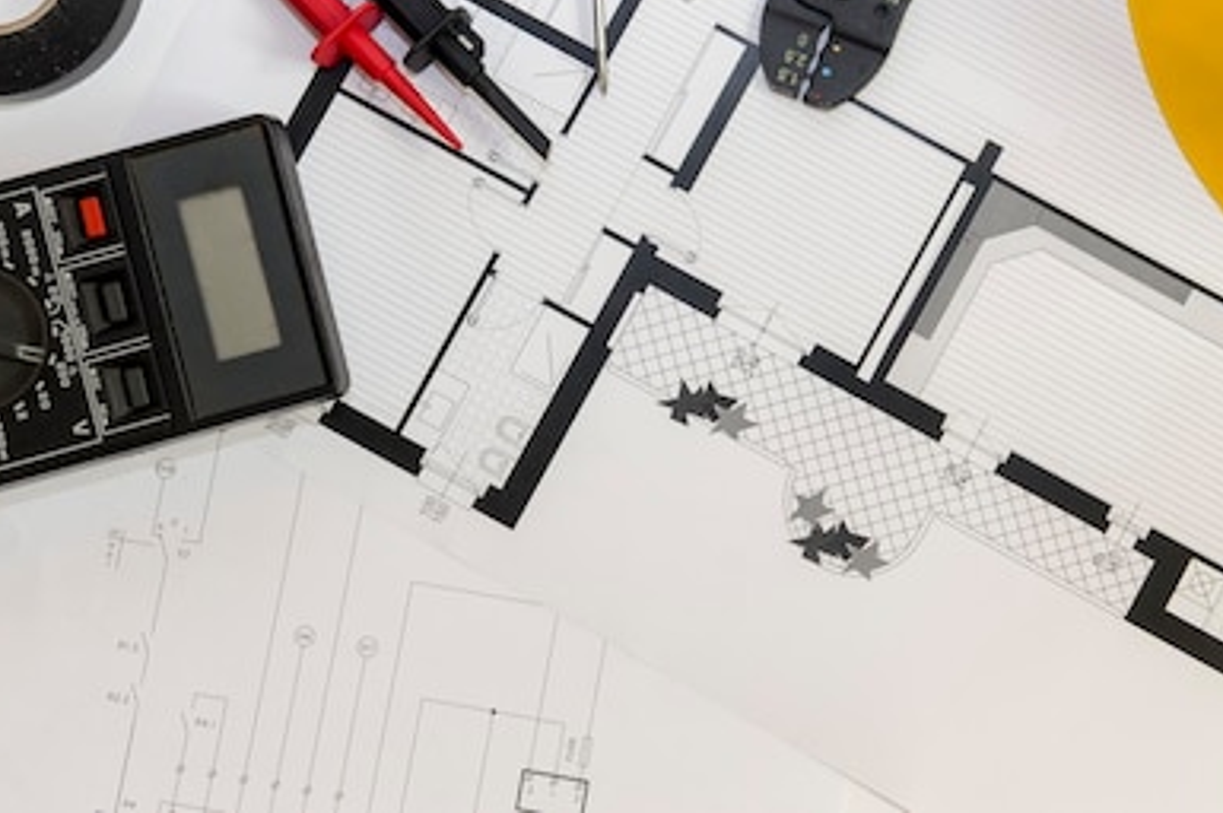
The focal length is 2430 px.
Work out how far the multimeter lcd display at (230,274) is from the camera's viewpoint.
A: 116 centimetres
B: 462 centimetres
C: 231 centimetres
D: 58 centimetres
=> D: 58 centimetres
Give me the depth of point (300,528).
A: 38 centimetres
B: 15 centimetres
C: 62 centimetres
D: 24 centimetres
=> C: 62 centimetres
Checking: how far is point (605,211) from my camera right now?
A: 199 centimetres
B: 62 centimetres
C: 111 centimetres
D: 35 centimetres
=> B: 62 centimetres
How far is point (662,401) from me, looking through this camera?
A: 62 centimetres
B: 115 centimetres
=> A: 62 centimetres
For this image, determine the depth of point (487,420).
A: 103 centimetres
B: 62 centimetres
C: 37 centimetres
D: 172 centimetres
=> B: 62 centimetres
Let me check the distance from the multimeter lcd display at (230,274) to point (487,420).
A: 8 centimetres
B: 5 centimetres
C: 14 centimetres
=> A: 8 centimetres
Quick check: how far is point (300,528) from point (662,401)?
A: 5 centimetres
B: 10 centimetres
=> B: 10 centimetres
